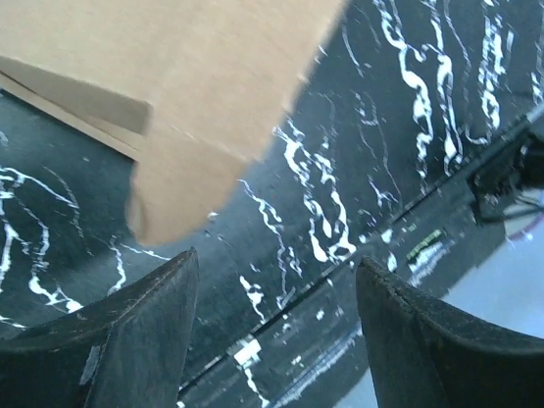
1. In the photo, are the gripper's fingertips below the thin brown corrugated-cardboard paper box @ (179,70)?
yes
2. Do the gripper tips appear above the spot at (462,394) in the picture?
yes
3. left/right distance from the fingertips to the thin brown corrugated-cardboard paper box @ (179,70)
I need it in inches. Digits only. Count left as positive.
0.7
